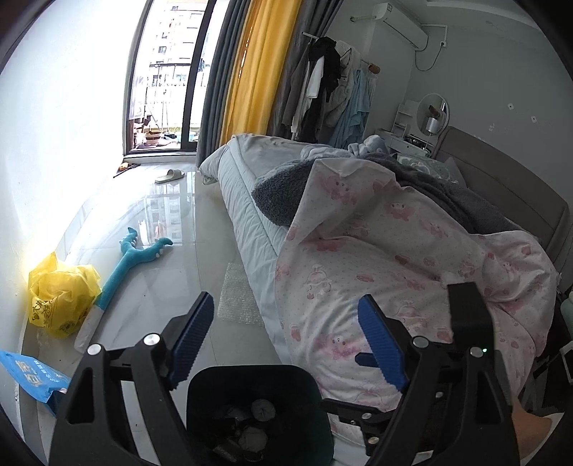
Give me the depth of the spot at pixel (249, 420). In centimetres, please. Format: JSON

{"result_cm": 41.4}

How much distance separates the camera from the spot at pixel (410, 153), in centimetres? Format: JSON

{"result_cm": 188.9}

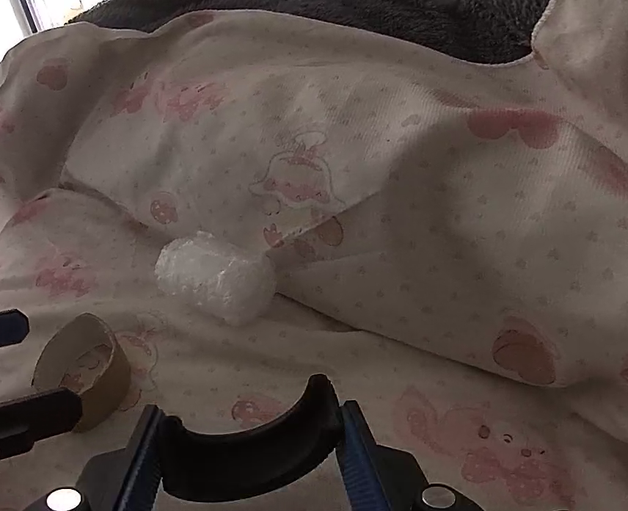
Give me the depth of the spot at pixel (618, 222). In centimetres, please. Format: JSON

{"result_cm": 12.2}

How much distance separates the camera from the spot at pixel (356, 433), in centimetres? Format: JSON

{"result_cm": 10.0}

